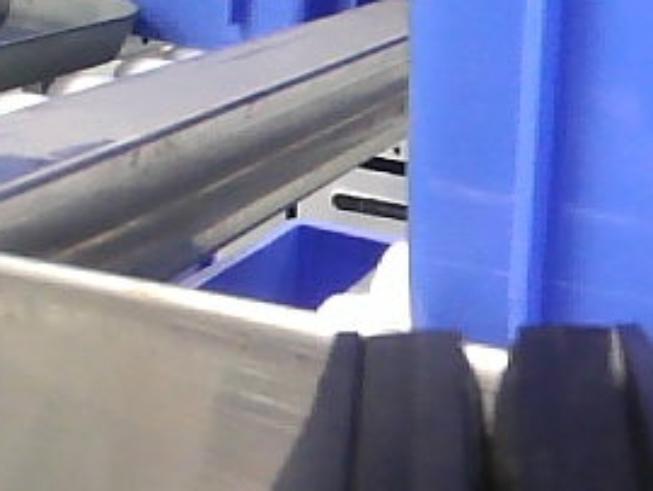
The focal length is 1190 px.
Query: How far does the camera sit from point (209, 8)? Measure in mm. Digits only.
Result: 510
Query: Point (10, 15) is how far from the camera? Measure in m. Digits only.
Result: 0.541
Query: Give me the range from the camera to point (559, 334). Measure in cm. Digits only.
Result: 11.2
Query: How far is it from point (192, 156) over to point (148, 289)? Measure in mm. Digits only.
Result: 115
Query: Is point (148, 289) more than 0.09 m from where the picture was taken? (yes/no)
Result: yes
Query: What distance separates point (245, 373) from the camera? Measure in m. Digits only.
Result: 0.204
